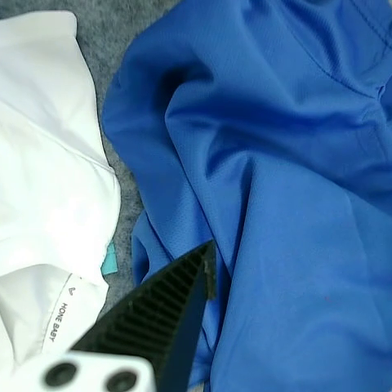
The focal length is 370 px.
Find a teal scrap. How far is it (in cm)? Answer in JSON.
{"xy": [108, 259], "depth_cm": 23.1}
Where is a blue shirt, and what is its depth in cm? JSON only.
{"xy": [319, 188], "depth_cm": 22.3}
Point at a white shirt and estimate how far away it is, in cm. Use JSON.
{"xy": [33, 163], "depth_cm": 20.3}
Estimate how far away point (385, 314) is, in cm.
23.6
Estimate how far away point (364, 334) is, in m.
0.236
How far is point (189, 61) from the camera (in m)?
0.202
